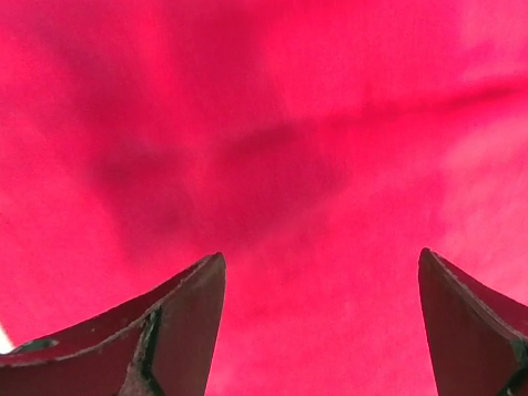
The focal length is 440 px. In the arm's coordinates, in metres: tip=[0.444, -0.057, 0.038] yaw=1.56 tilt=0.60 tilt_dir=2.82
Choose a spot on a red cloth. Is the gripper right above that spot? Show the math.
Red cloth: pixel (314, 111)
Going straight down, the gripper lands at: (307, 236)
Offset right in the picture ≈ 0.003 m
Offset up in the picture ≈ 0.049 m
Picture right, in the arm's axes = (cos(yaw), sin(yaw)) = (cos(1.56), sin(1.56)) = (0.011, 1.000)
Picture up, in the arm's axes = (-sin(yaw), cos(yaw)) = (-1.000, 0.011)
Move = offset right × picture right + offset up × picture up = 0.003 × (0.011, 1.000) + 0.049 × (-1.000, 0.011) = (-0.049, 0.004) m
Target = tip + move = (0.444, -0.057) + (-0.049, 0.004) = (0.395, -0.053) m
Distance to move = √((-0.049)² + 0.004²) = 0.049 m
Lined up (within 0.02 m)? 0.049 ≥ 0.02, so no
